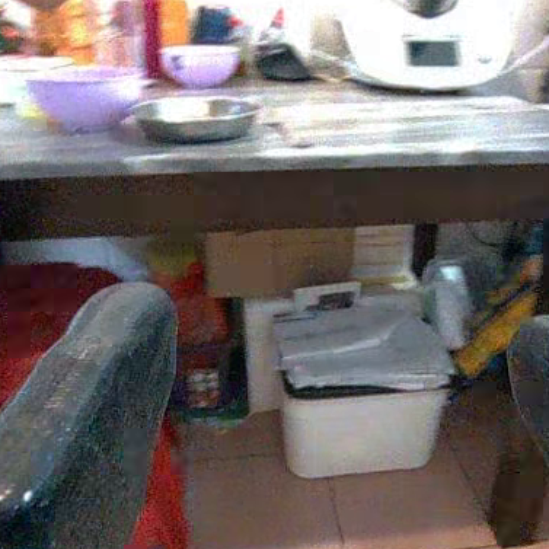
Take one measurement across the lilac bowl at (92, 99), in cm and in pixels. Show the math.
Real size ≈ 11.9 cm
Edge pixels: (34, 99), (139, 99)
Size in the image = 139 - 34 = 105 px
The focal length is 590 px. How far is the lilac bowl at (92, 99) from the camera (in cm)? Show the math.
Depth = focal length · real size / size in the image = 590 · 11.9 / 105 = 66.9 cm
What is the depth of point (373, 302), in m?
1.23
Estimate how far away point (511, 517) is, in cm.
100.9
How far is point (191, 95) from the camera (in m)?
0.99
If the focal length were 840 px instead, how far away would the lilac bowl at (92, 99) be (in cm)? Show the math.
Depth = focal length · real size / size in the image = 840 · 11.9 / 105 = 95.2 cm
